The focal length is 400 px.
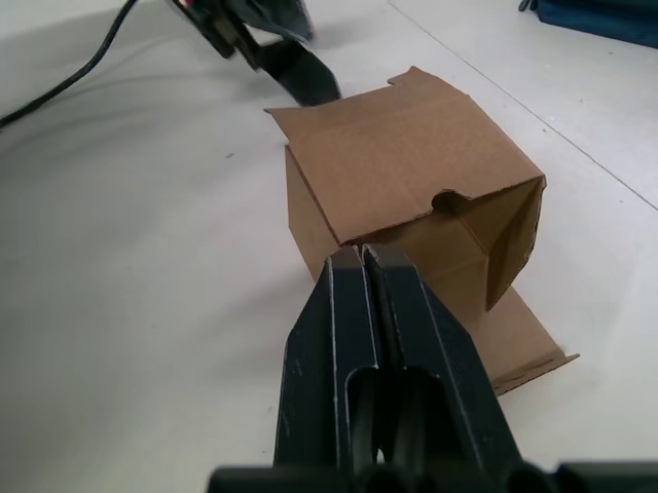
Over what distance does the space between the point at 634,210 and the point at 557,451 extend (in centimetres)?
16.0

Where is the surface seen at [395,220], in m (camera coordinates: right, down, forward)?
(0.023, -0.008, 0.140)

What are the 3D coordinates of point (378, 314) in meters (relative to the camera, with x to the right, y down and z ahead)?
(0.008, 0.013, 0.071)

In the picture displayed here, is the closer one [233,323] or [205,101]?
[233,323]

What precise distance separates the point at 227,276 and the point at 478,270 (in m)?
0.122

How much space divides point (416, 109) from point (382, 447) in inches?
5.93

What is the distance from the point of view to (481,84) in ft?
1.014

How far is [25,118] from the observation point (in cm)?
27.3

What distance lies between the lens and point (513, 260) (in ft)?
0.574

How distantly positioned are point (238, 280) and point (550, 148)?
221mm

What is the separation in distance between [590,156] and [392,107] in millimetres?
167

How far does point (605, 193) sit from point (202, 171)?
0.815 feet

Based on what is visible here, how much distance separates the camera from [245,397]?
0.554 ft

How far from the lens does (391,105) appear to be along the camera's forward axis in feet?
0.601

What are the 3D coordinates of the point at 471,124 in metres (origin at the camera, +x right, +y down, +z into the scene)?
(0.062, -0.052, 0.175)

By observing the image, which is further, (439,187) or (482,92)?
(482,92)

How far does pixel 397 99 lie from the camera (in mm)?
185

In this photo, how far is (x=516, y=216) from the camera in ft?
0.552

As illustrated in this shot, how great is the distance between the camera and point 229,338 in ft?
0.605

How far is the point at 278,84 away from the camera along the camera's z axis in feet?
0.964

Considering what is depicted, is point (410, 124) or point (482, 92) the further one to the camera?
point (482, 92)
